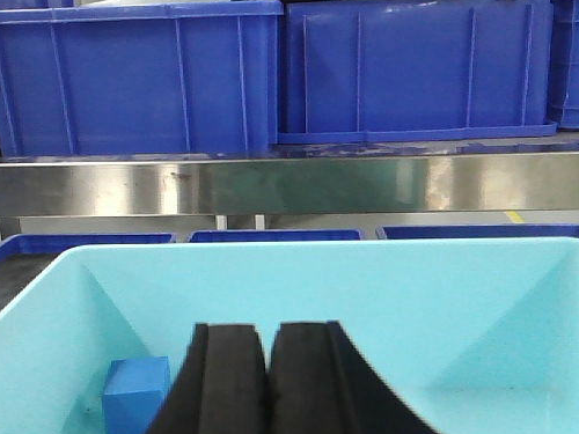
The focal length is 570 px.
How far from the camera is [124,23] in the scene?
1.975 ft

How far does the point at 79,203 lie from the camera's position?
0.593 metres

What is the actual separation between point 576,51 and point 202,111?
46.2 centimetres

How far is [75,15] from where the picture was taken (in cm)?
59.0

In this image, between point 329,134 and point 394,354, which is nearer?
point 394,354

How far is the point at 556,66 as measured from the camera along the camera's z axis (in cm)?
74.8

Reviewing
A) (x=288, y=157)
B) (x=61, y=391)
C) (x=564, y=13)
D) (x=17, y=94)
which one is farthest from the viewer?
(x=564, y=13)

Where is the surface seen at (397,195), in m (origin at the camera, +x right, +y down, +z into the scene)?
(0.108, -0.022, 0.577)

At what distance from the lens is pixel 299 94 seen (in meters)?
0.731

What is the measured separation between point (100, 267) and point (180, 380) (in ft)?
0.952

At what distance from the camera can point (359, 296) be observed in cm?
36.5

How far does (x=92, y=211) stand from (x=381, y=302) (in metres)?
0.359

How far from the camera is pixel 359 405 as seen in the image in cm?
8.5

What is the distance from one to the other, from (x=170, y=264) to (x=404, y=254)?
0.147m

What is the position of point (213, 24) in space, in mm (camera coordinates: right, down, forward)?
(-81, -205, 603)

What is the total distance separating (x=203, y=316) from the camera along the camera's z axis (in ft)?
1.225

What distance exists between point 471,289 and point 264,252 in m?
0.130

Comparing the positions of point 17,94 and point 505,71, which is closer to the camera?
point 17,94

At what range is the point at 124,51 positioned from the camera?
613mm

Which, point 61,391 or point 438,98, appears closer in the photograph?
point 61,391

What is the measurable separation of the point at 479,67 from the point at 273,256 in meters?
0.481

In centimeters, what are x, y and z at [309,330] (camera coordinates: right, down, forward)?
(0.4, 2.1, 10.6)

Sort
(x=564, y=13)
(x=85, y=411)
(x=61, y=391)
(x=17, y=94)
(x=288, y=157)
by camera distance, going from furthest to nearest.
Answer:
(x=564, y=13)
(x=17, y=94)
(x=288, y=157)
(x=85, y=411)
(x=61, y=391)
